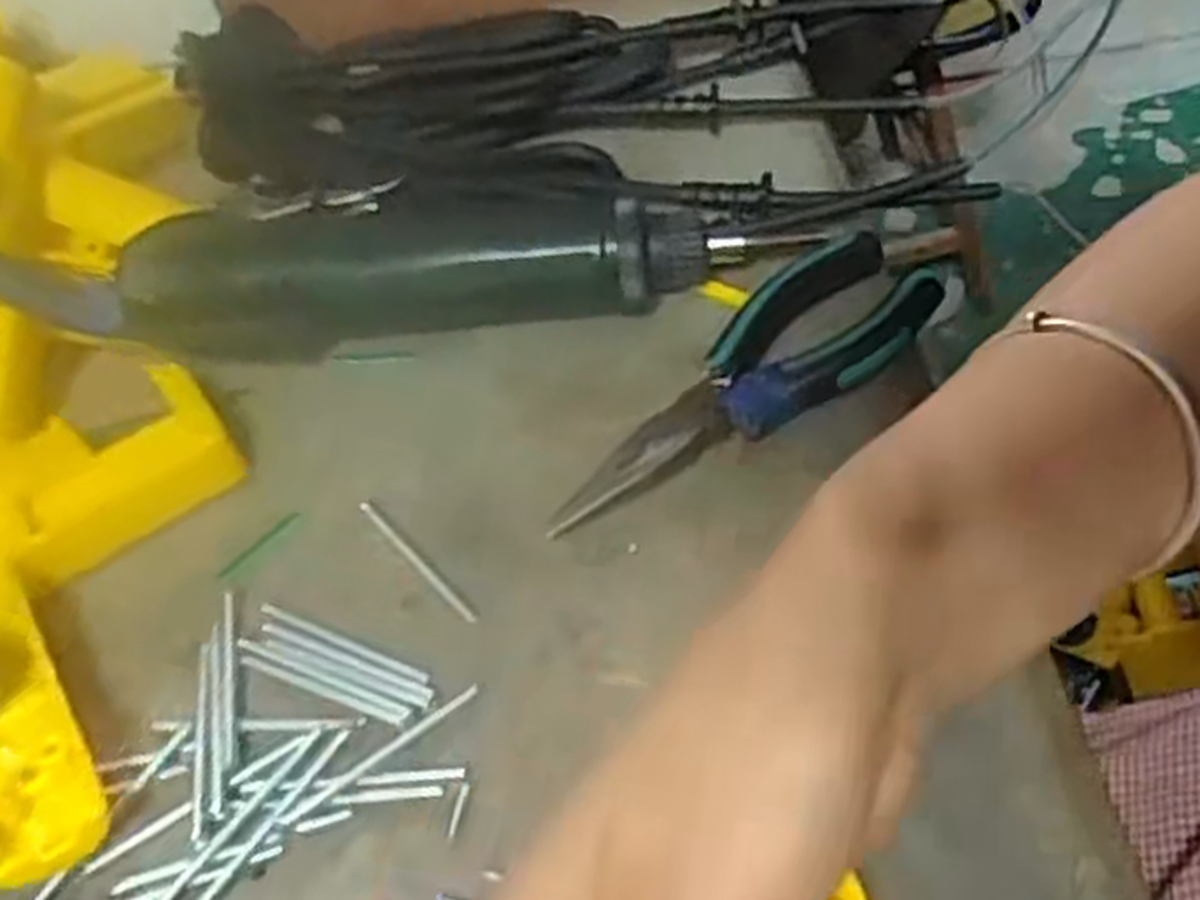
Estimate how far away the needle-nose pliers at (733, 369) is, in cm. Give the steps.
Opposite edges: (562, 505), (944, 301)
Actual span parallel to the image plane ≈ 14.8 cm
Span in pixels = sqrt((944 - 562)^2 + (505 - 301)^2) = 433 px
Focal length ≈ 1190 px
Distance from the camera = focal length * actual span / span in pixels = 1190 * 14.8 / 433 = 40.7 cm
